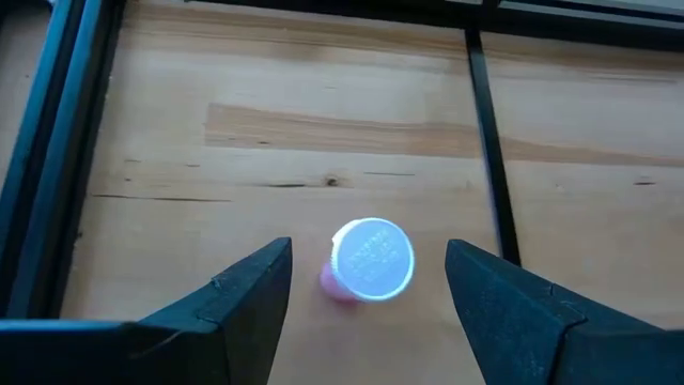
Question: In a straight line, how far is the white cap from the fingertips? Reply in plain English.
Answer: The white cap is 0.3 cm away.

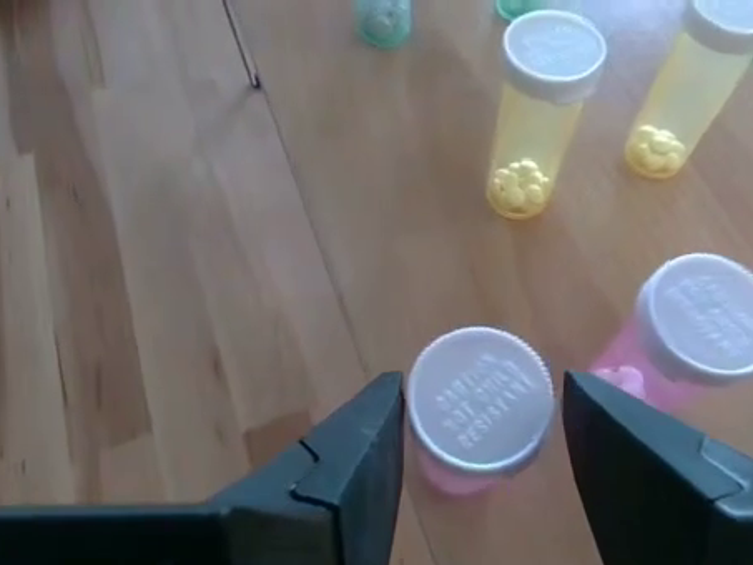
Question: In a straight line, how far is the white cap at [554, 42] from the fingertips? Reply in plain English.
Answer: The white cap at [554, 42] is 8.8 cm away.

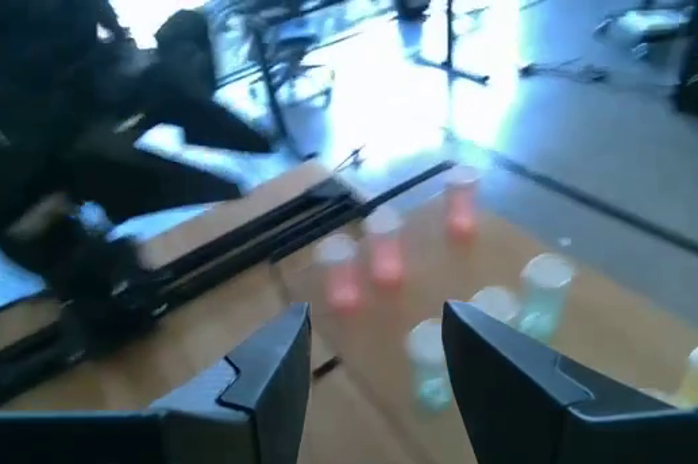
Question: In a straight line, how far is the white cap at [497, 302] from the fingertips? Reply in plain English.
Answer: The white cap at [497, 302] is 16.6 cm away.

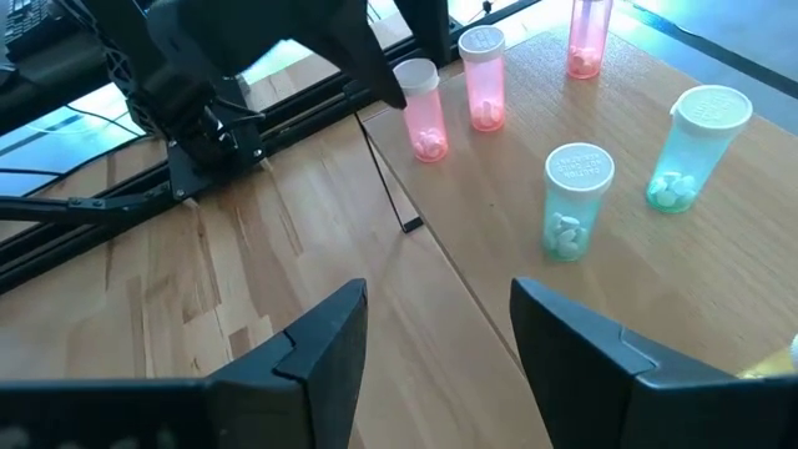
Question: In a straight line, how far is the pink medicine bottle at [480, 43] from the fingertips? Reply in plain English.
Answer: The pink medicine bottle at [480, 43] is 17.2 cm away.

